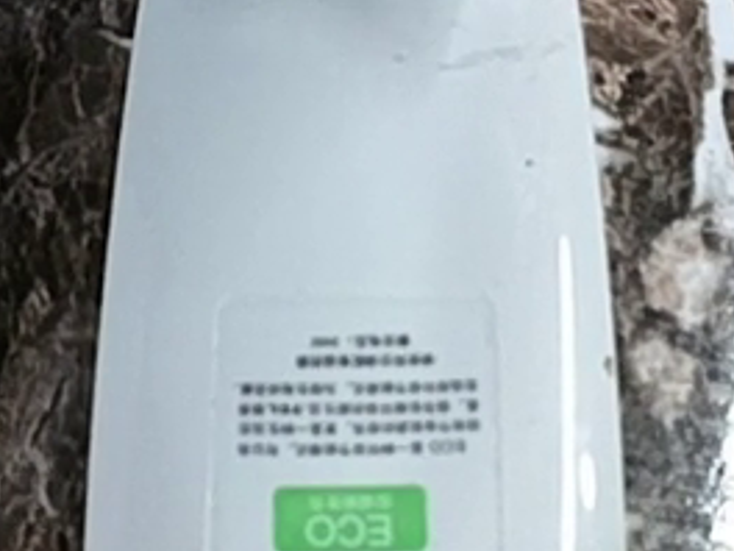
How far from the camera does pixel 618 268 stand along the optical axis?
4.65 inches

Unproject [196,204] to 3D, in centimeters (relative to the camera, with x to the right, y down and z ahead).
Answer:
(-1.8, -0.7, 10.2)

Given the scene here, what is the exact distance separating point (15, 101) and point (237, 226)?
0.152ft

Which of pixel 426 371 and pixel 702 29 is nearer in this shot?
pixel 426 371

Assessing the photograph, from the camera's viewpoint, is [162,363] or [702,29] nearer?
[162,363]

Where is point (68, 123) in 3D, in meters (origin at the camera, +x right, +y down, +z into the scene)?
(-0.041, -0.020, 0.124)

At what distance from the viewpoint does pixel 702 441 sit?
0.365 ft

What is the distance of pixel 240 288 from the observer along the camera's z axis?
9.9 centimetres

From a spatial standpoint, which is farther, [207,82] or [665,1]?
[665,1]

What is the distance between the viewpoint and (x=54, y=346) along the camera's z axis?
0.376ft

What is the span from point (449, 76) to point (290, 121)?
0.74 inches

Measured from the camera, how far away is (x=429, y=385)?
0.313 ft

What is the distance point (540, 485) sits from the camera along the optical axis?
0.303ft

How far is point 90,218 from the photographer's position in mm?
120

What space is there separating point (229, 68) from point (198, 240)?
21mm

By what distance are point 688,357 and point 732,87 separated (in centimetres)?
4.0

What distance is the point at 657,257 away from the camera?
118mm

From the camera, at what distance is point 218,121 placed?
105mm

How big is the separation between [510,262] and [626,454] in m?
0.030

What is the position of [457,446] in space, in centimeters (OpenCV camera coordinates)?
(0.9, 1.7, 9.3)

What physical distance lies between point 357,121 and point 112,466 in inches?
1.79
